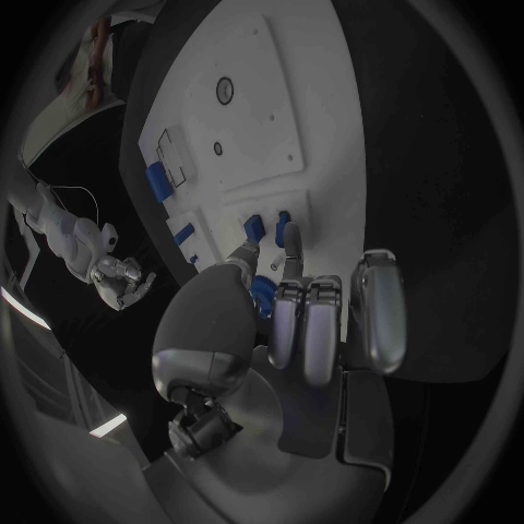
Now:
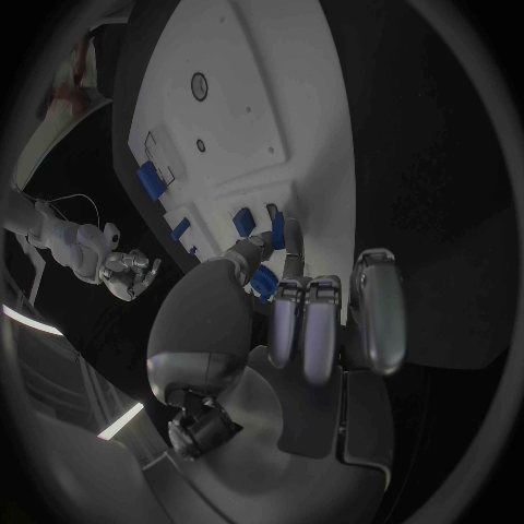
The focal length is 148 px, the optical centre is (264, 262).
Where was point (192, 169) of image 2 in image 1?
[204, 173]
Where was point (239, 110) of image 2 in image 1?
[262, 117]
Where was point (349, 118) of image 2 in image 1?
[363, 134]
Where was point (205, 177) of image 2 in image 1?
[218, 181]
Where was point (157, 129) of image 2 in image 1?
[173, 129]
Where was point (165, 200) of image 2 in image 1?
[170, 204]
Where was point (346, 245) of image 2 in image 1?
[354, 255]
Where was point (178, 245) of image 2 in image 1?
[178, 253]
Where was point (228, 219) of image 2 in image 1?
[236, 227]
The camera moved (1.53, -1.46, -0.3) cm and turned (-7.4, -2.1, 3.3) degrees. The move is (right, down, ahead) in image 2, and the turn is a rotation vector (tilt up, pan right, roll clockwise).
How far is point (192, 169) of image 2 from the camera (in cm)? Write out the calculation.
Match in image 1: (204, 173)
Lens distortion: too large to triangulate
Depth ≈ 17.1 cm
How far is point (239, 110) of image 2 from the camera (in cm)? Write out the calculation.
Match in image 1: (262, 117)
Lens distortion: too large to triangulate
Depth ≈ 9.1 cm
